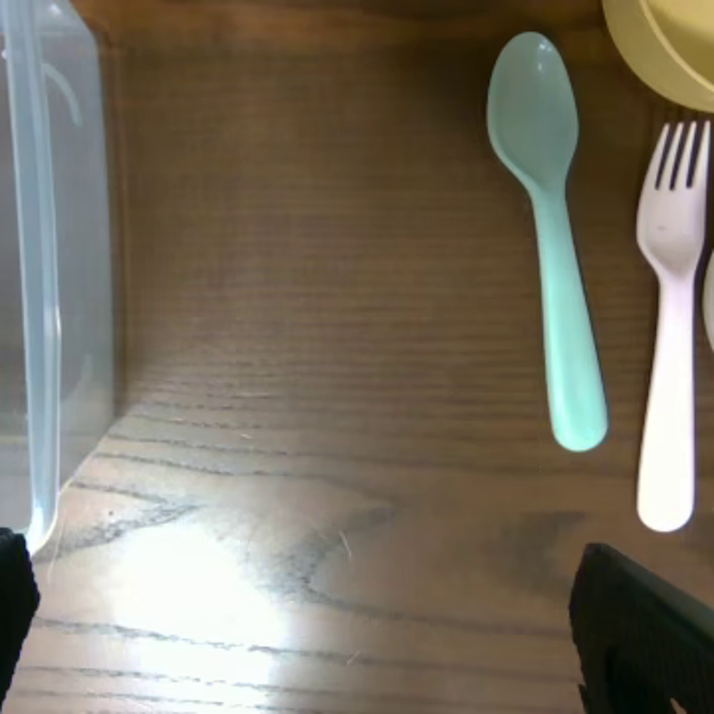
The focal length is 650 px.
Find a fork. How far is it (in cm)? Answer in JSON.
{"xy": [671, 201], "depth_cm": 24.5}
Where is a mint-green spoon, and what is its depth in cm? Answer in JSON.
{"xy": [530, 90], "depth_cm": 23.7}
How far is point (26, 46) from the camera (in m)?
0.245
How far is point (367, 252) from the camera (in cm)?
25.5
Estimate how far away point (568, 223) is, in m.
0.248
